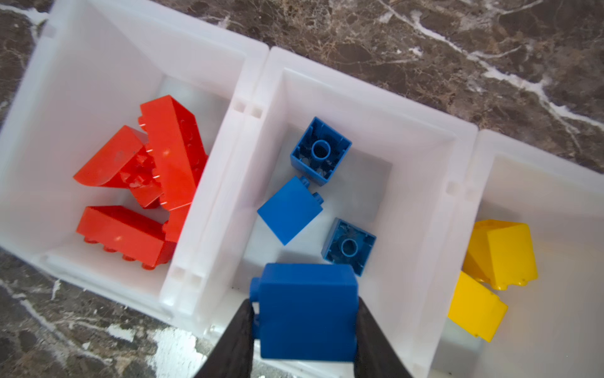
For the point at (143, 248) versus the point at (402, 292), closer to the camera is the point at (402, 292).
For the blue brick at (307, 327) versus the point at (248, 245), closer to the camera is the blue brick at (307, 327).
For the point at (226, 356) versus the point at (213, 303), closer to the camera is the point at (226, 356).
